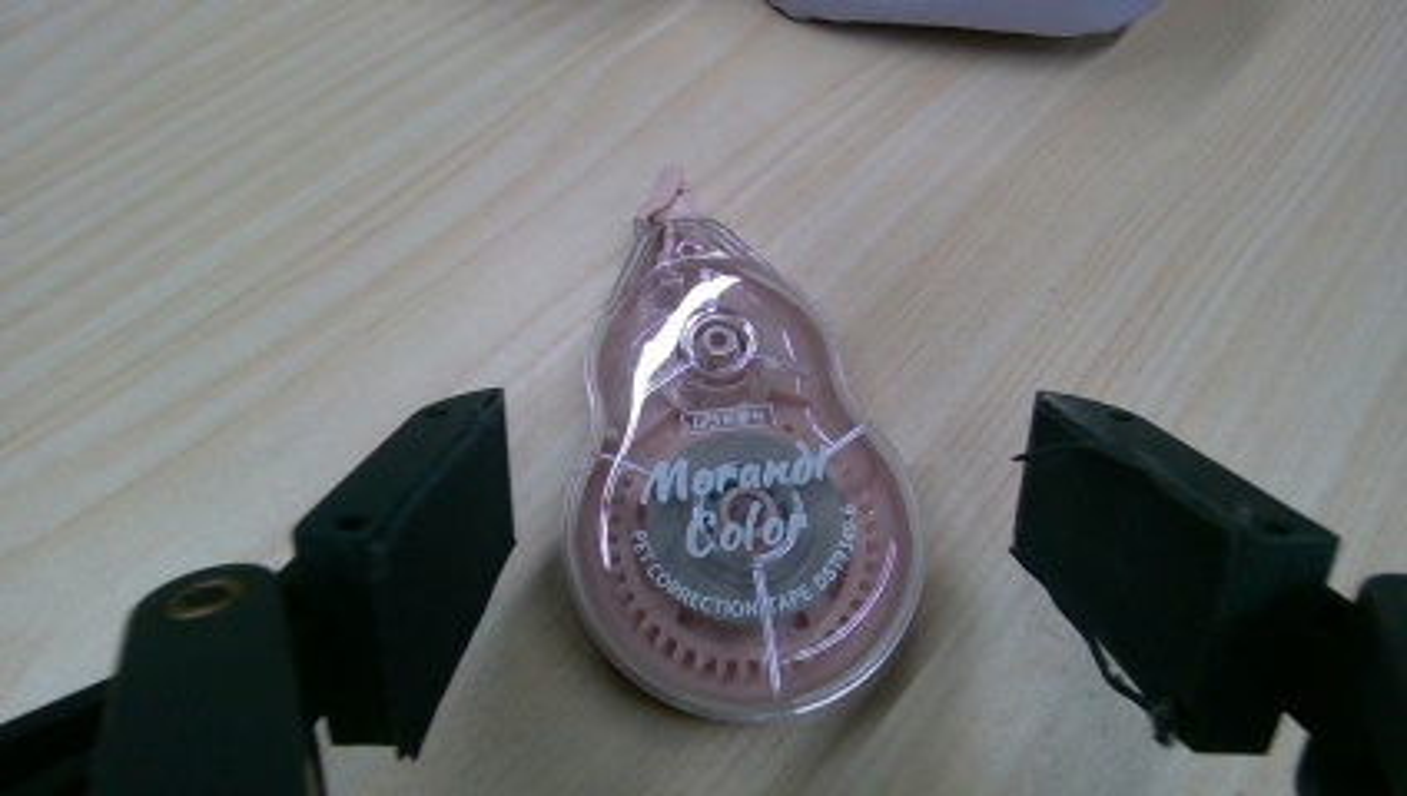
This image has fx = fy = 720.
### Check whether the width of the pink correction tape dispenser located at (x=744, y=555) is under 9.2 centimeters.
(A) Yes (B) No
(A)

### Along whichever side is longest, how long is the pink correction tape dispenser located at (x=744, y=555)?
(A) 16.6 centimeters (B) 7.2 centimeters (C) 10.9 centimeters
(B)

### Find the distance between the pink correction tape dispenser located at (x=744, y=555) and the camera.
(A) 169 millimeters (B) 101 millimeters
(B)

